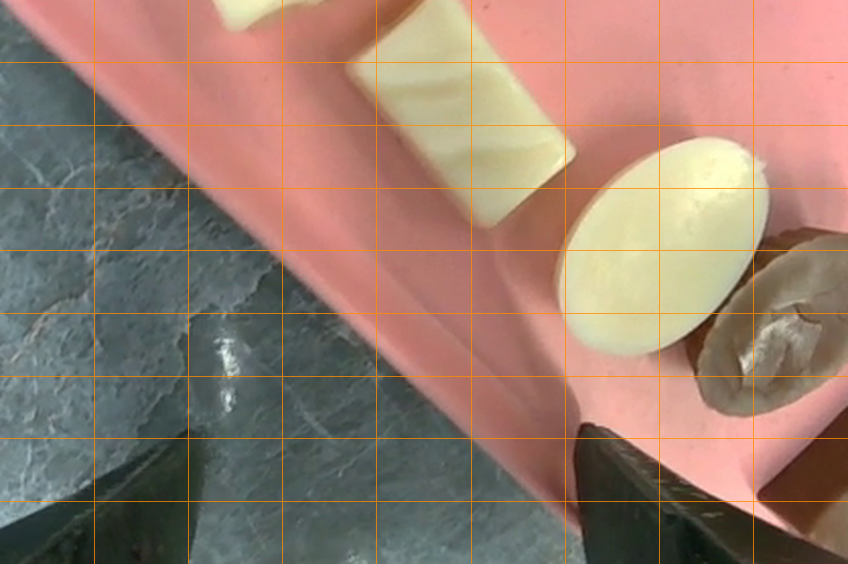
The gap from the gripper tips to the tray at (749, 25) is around 9.7 cm.
